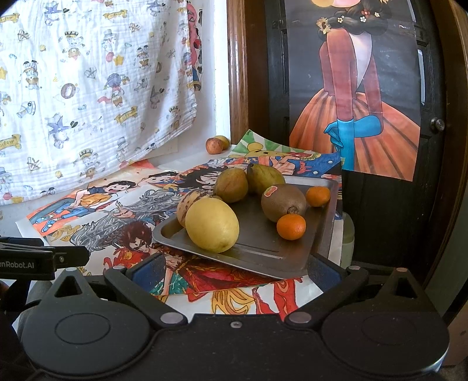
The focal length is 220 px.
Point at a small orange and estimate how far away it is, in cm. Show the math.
Position in the image: (291, 225)
Edge pixels: (276, 227), (306, 227)
Size in the image = 306 − 276 = 30 px
True size ≈ 3.4 cm
Distance from the camera = focal length × true size / size in the image = 220 × 3.4 / 30 = 24.9 cm
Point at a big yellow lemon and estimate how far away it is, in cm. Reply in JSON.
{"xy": [212, 224], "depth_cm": 21.1}
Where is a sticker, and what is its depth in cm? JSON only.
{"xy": [272, 189], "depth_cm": 27.9}
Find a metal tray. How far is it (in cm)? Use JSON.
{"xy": [260, 251], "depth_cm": 23.2}
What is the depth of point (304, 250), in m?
0.227
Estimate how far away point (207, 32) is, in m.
0.658
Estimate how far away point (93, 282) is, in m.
0.071
